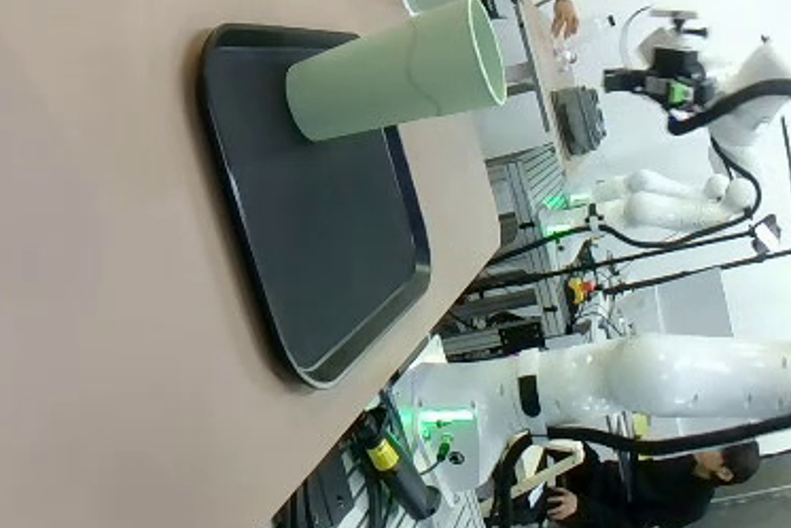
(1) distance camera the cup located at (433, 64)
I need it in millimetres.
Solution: 519 millimetres
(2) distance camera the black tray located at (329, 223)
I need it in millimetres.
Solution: 619 millimetres
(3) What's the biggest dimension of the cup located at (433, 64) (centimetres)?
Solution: 16.2 centimetres
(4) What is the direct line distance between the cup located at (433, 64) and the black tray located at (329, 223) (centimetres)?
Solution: 16.6 centimetres
